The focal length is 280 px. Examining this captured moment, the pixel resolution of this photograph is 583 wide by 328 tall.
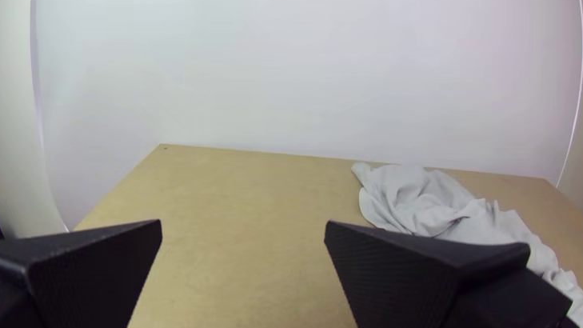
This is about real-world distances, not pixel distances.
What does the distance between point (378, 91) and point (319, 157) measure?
193mm

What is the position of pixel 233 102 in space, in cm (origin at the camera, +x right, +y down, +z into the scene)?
(-11.5, -12.5, 54.4)

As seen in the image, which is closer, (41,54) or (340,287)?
(340,287)

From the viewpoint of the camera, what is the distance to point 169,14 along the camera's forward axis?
45.5cm

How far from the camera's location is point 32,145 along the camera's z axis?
1.737ft

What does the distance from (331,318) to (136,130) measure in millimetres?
545

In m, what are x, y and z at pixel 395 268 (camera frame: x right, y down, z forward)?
(0.029, 0.028, 0.067)

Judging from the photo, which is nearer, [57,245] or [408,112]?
[57,245]

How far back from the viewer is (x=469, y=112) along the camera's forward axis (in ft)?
1.932

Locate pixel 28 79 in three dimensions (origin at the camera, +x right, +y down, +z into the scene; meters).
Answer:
(-0.687, -0.228, 0.457)

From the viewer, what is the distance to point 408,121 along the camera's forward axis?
1.926 ft

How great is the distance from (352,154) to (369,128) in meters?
0.068

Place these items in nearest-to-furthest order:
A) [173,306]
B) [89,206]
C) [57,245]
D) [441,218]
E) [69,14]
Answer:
[57,245] → [173,306] → [441,218] → [69,14] → [89,206]

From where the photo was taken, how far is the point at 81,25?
430mm

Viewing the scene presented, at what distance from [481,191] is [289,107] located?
0.483 meters

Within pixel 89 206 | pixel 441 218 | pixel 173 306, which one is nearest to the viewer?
pixel 173 306

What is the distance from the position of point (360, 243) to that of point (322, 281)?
0.215 meters

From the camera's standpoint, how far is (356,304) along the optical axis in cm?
8.5

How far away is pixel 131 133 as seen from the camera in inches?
21.54

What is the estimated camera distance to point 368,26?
501 millimetres

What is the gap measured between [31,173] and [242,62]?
28.67 inches

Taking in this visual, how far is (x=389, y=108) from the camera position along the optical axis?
0.573 m

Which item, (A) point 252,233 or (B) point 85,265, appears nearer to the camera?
(B) point 85,265
